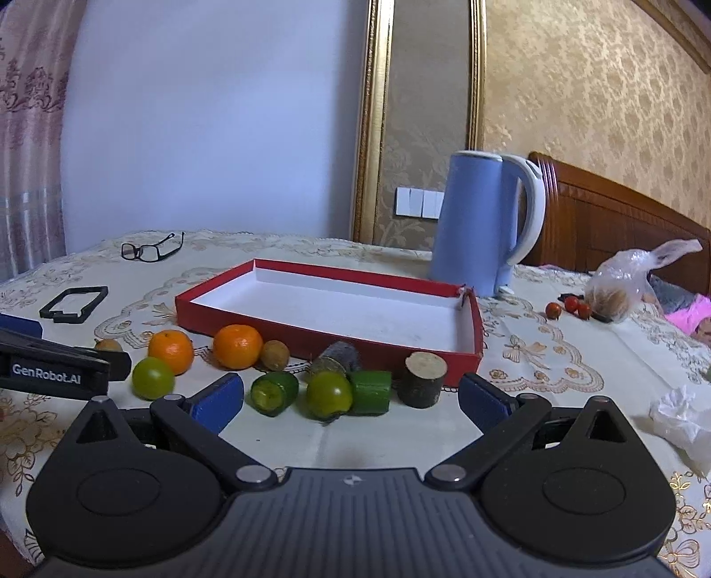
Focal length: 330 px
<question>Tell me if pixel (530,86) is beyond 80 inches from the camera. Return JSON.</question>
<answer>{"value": false}</answer>
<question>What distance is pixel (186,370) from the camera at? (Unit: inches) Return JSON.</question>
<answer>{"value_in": 10.1}</answer>
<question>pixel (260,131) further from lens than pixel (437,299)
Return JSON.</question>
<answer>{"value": true}</answer>
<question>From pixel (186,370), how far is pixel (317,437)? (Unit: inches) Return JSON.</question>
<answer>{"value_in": 5.2}</answer>
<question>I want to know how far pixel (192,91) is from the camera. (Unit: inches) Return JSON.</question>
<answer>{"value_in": 35.4}</answer>
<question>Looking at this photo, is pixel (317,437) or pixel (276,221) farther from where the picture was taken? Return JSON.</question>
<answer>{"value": "pixel (276,221)"}</answer>
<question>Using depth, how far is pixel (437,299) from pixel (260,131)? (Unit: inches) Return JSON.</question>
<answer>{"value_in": 34.6}</answer>
